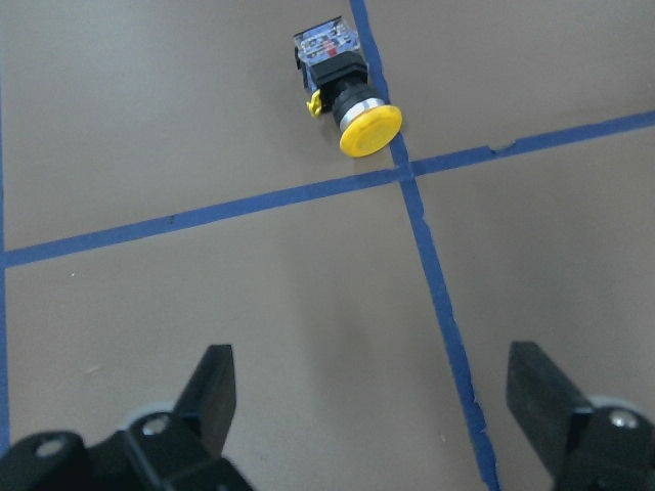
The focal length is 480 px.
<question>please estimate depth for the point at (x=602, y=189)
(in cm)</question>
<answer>about 28.5 centimeters</answer>
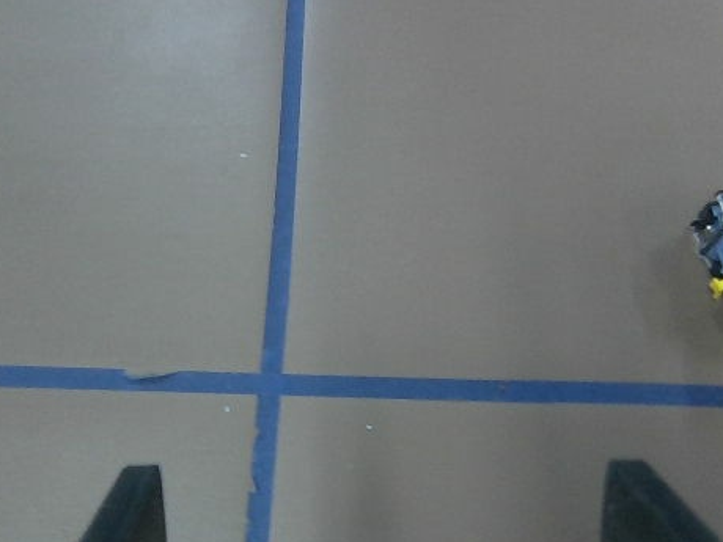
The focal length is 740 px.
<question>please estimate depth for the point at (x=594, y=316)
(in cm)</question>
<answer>about 33.7 centimeters</answer>
